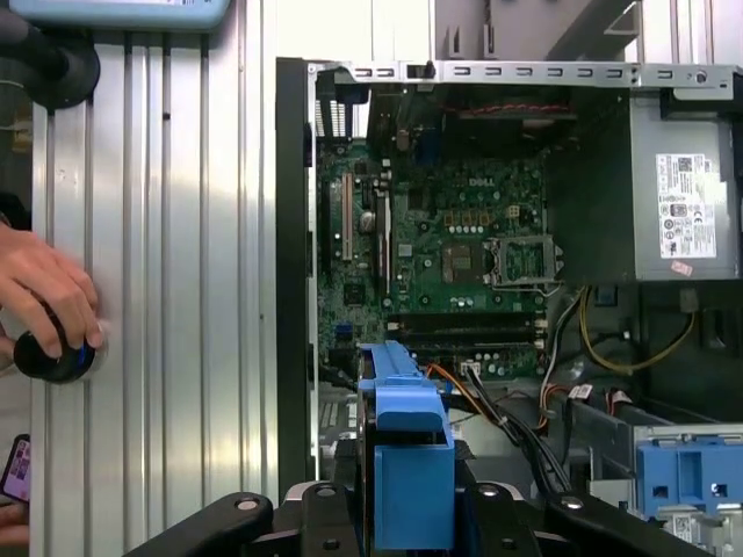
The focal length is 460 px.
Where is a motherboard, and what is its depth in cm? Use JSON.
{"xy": [437, 252], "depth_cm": 47.2}
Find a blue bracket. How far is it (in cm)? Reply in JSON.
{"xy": [413, 472], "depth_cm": 11.8}
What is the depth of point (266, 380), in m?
0.480
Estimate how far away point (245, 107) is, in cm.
49.1
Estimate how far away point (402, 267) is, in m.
0.470
